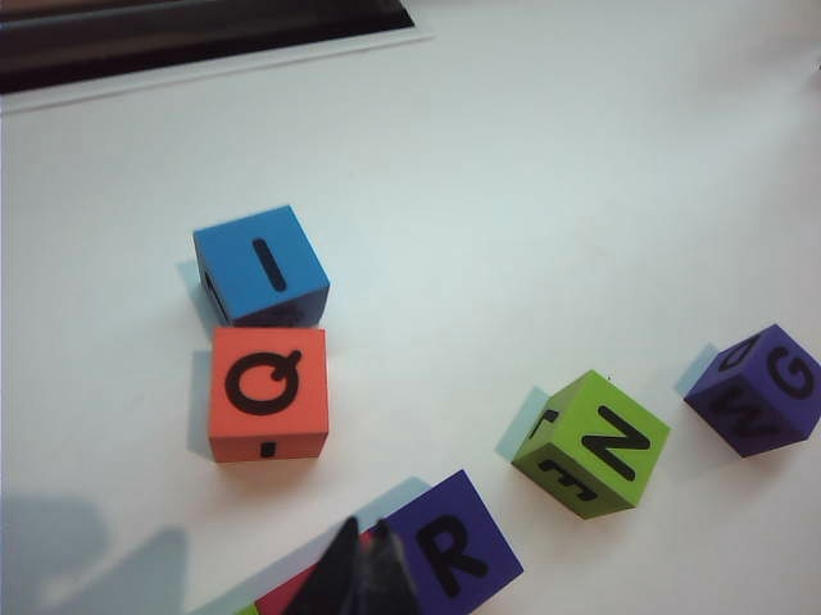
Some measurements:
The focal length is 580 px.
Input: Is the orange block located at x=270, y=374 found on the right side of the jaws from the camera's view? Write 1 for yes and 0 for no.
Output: 0
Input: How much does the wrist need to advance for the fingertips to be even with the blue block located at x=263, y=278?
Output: Looks like 18.9 cm.
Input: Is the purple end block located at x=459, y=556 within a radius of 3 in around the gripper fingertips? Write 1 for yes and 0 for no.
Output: 0
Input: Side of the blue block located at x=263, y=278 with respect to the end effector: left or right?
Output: left
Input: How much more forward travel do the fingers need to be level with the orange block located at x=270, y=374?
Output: The orange block located at x=270, y=374 is 15.1 cm ahead.
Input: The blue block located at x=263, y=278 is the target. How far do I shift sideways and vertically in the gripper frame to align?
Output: Aligning the claw with the blue block located at x=263, y=278 in the tool frame takes 6.9 cm to the left and 4.5 cm down.
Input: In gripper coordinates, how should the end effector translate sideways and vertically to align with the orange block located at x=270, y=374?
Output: The gripper should go 6.1 cm to the left and 7.4 cm down.
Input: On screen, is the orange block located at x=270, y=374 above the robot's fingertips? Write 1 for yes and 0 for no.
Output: 1.
